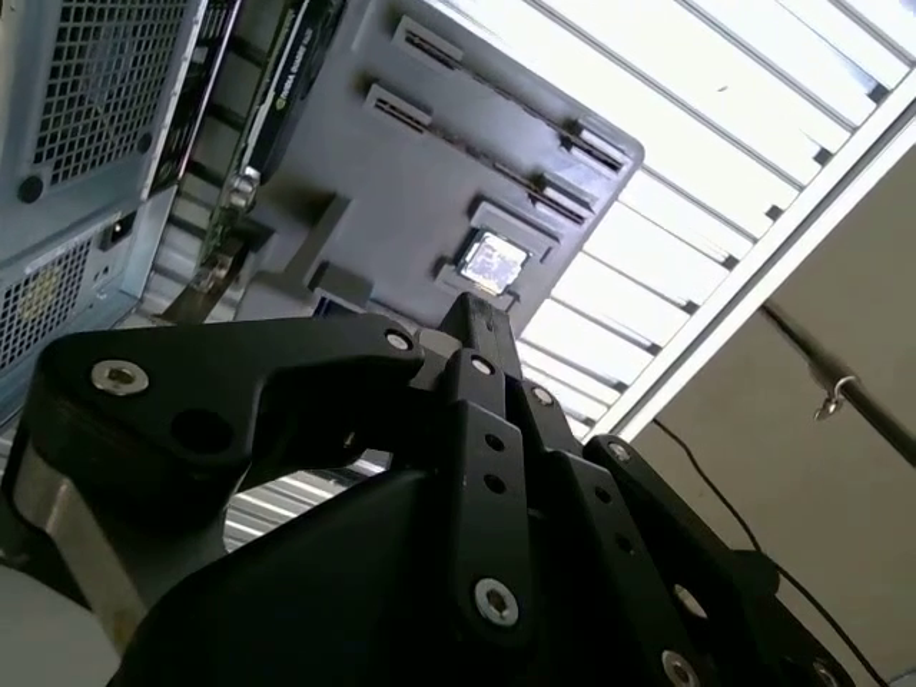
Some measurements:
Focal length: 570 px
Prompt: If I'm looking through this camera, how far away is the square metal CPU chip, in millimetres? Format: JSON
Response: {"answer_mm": 358}

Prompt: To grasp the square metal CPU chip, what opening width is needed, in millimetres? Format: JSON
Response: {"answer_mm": 37}

